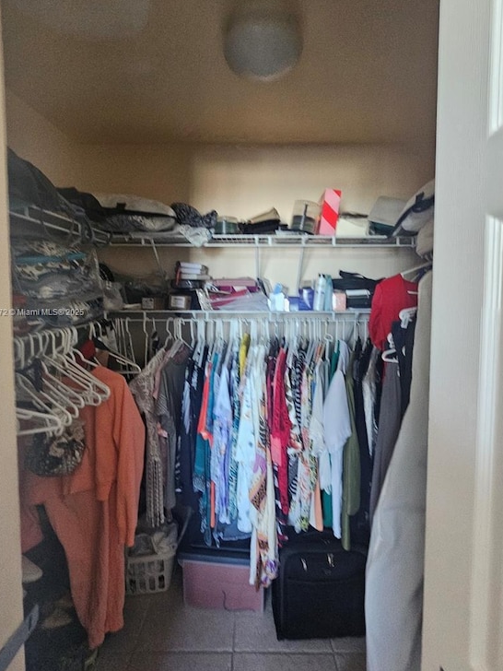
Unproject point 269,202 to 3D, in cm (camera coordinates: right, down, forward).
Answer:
(10, -76, 226)

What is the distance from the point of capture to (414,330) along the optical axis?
1197 millimetres

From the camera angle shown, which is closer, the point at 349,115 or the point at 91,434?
the point at 91,434

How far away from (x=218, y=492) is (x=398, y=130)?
1.95 meters

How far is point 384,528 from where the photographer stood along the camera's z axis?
1.19 m

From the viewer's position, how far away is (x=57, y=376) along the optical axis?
4.74ft

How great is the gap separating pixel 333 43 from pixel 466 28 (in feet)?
2.97

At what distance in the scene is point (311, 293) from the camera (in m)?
2.06

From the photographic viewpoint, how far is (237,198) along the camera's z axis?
88.8 inches

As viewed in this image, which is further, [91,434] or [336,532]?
[336,532]

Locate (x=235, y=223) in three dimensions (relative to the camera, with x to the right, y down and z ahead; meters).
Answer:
(-0.08, -0.57, 2.02)

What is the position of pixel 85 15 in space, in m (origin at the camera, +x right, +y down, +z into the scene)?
(-0.48, -0.93, 1.13)

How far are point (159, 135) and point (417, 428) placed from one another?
6.20 feet

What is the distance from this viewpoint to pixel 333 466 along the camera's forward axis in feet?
5.72

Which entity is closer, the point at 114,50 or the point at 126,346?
the point at 114,50

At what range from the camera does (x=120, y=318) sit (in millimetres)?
2130

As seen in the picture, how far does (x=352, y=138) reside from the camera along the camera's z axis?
2120mm

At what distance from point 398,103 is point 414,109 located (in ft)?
0.33

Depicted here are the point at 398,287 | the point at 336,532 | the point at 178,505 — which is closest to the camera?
the point at 398,287

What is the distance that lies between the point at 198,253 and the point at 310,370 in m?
0.95

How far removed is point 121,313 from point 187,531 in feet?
3.76

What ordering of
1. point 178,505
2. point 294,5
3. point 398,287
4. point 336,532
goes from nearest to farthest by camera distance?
point 294,5 < point 398,287 < point 336,532 < point 178,505

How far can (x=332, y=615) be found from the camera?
179 centimetres
